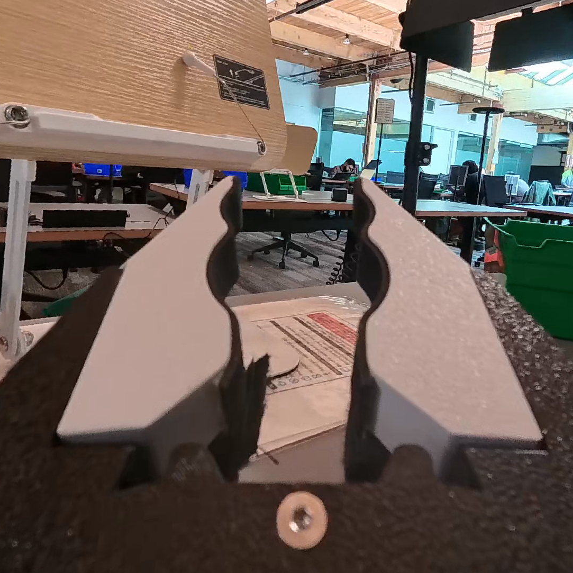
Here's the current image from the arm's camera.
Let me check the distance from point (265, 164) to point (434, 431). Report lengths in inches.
13.8
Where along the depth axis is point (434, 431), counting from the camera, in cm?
6.7
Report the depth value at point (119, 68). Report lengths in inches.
10.6
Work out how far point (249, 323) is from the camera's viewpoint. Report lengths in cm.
41.4
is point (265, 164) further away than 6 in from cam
yes
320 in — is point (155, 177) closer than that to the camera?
yes
